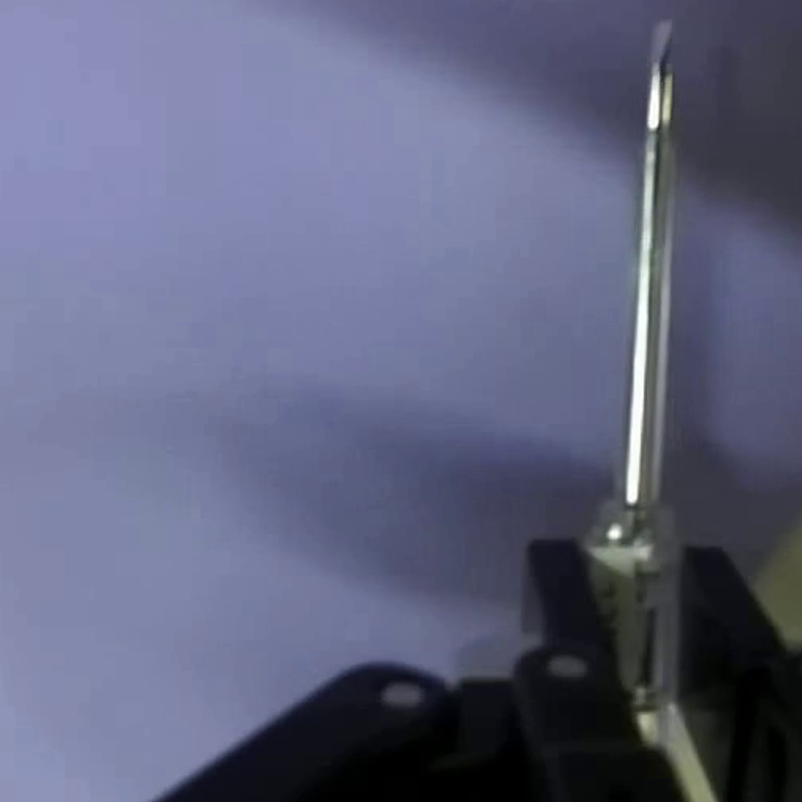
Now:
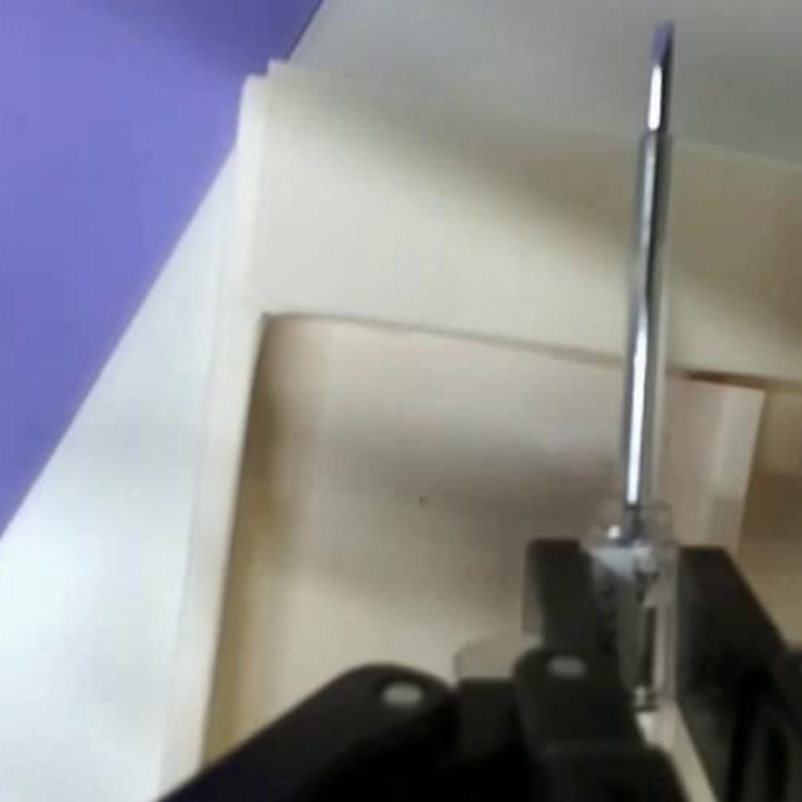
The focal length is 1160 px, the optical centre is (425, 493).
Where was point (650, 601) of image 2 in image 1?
moved
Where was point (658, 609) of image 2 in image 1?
moved
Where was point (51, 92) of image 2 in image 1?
out of view
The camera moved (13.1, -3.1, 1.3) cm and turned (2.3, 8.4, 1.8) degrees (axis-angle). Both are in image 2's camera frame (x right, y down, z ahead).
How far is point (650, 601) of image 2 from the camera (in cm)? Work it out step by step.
Match in image 1: it moved, so can't triangulate
Depth ≈ 16.8 cm
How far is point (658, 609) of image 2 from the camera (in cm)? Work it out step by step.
Match in image 1: it moved, so can't triangulate
Depth ≈ 16.8 cm
